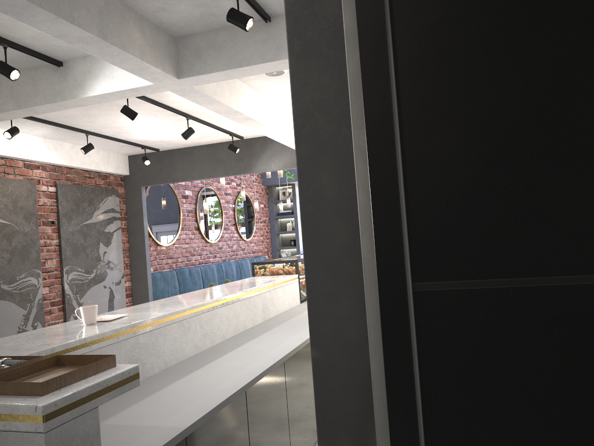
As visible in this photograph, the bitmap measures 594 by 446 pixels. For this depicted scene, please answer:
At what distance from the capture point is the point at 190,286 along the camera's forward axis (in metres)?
9.29

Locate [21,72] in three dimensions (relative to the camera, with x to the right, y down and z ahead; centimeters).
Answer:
(-218, -122, 407)

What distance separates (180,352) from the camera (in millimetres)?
3009

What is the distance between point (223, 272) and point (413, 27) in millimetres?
9910

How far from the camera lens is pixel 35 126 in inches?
228

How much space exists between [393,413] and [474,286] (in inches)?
11.3

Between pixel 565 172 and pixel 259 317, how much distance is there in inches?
137

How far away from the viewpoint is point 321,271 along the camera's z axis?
3.47ft

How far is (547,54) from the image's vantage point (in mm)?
913

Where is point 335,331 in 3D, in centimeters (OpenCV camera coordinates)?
(8, 21, 105)

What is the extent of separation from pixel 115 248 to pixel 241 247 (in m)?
4.65

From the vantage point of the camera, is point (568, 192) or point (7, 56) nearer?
point (568, 192)

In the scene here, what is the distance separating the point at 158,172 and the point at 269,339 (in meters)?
5.02

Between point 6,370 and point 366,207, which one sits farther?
point 6,370

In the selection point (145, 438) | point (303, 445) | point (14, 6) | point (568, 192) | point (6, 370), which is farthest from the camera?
point (303, 445)

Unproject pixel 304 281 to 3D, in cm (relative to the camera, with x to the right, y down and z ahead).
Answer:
(8, 57, 545)

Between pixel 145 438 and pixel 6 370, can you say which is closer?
pixel 6 370

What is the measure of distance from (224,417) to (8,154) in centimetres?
486

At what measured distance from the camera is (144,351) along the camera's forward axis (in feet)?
8.79

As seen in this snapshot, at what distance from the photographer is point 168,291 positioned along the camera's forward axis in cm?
860

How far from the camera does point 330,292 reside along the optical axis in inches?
41.4

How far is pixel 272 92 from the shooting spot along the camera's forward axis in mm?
5170

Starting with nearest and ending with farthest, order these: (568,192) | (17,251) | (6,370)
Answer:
(568,192) < (6,370) < (17,251)
